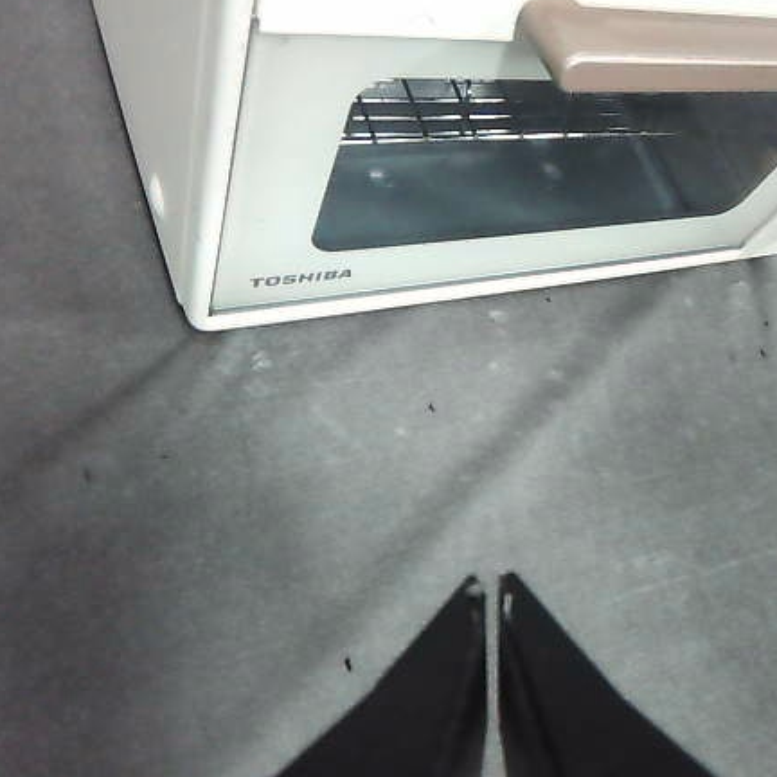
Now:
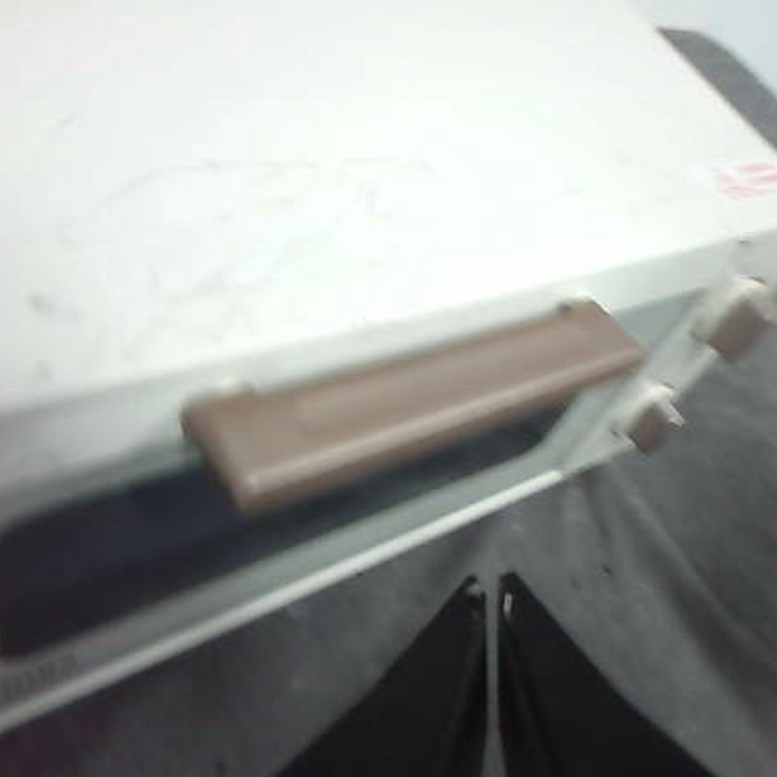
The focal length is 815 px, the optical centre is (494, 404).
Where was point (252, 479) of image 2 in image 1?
[576, 60]
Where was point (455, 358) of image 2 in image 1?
[728, 26]
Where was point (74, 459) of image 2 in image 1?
[443, 25]
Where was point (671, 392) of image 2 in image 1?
out of view
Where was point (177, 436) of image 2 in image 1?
[509, 35]
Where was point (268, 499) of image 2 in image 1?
[583, 82]
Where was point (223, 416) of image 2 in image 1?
[555, 11]
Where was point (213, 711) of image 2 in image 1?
[426, 370]
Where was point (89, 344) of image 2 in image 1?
out of view
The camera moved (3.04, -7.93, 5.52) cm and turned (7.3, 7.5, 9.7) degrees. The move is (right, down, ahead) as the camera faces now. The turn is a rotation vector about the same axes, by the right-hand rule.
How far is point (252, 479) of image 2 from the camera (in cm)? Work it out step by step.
Same point in image 1: (576, 60)
Lens distortion: small
With the camera's turn undone = (576, 60) rotated by (-7.3, -7.5, -9.7) degrees = (420, 177)
Shift in y = 177 - 479 = -302 px
Pixels from centre = 177 - 404 = -227 px
Depth = (focal length * move down - pixels from centre * move ahead) / shift = (815 * (-7.93) - (-227) * 5.52) / (-302) = (-6462.95 - (-1253.04)) / (-302) = -5209.91 / (-302) = 17.3 cm
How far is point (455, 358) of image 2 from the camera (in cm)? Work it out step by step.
Same point in image 1: (728, 26)
Lens distortion: small
With the camera's turn undone = (728, 26) rotated by (-7.3, -7.5, -9.7) degrees = (555, 130)
Shift in y = 130 - 358 = -228 px
Pixels from centre = 130 - 404 = -274 px
Depth = (focal length * move down - pixels from centre * move ahead) / shift = (815 * (-7.93) - (-274) * 5.52) / (-228) = (-6462.95 - (-1512.48)) / (-228) = -4950.47 / (-228) = 21.7 cm
